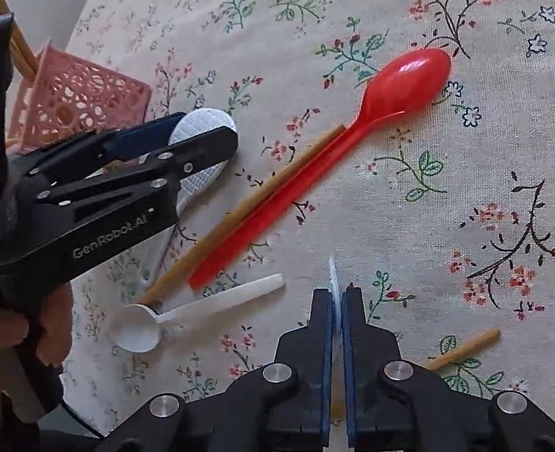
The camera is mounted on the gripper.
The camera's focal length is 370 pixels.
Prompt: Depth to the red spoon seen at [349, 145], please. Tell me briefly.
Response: The red spoon seen at [349, 145] lies at roughly 16.7 centimetres from the camera.

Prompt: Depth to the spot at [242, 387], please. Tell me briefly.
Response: The spot at [242, 387] lies at roughly 7.7 centimetres from the camera.

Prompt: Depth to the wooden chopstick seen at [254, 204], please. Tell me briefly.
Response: The wooden chopstick seen at [254, 204] lies at roughly 19.7 centimetres from the camera.

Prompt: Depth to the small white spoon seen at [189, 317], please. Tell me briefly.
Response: The small white spoon seen at [189, 317] lies at roughly 22.9 centimetres from the camera.

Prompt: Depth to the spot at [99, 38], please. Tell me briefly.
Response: The spot at [99, 38] lies at roughly 37.7 centimetres from the camera.

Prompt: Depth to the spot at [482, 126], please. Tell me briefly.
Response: The spot at [482, 126] lies at roughly 12.9 centimetres from the camera.

